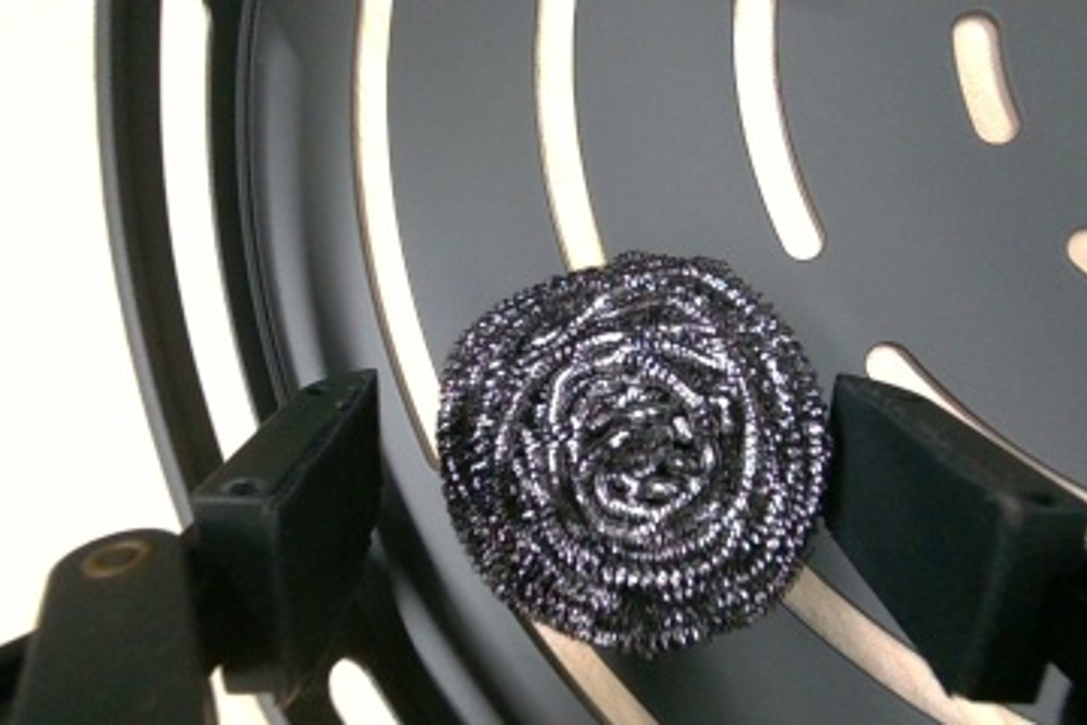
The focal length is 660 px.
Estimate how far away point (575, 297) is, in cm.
8.0
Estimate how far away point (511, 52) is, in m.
0.14
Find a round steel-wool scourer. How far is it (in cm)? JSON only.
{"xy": [638, 445], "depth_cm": 7.3}
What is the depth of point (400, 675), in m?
0.13
